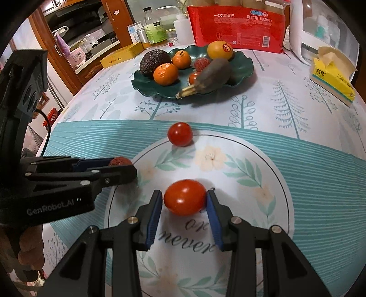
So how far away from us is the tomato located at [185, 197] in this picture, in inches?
4.2in
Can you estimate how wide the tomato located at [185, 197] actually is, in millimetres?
35mm
